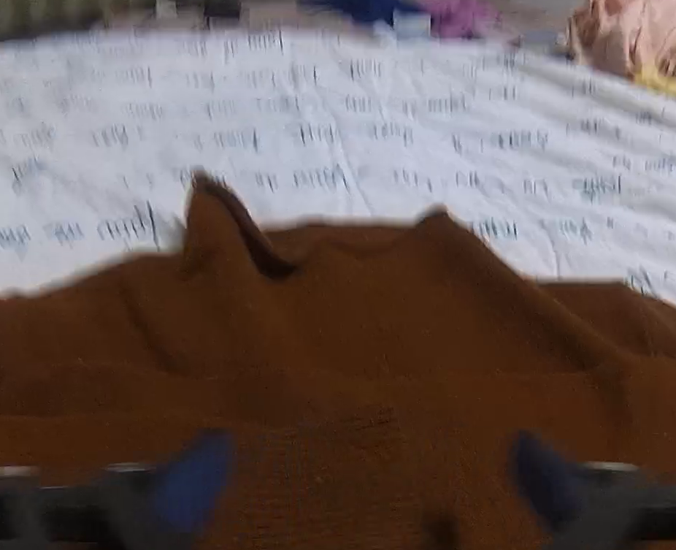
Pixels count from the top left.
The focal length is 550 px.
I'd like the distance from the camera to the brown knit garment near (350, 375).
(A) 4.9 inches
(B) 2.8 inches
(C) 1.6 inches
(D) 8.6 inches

D

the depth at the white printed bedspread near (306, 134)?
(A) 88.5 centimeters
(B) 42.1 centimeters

B

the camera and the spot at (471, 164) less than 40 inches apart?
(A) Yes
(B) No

A

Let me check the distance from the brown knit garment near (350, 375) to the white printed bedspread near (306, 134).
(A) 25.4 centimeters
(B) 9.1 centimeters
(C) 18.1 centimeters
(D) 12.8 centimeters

A

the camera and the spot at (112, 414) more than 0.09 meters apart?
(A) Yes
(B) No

A

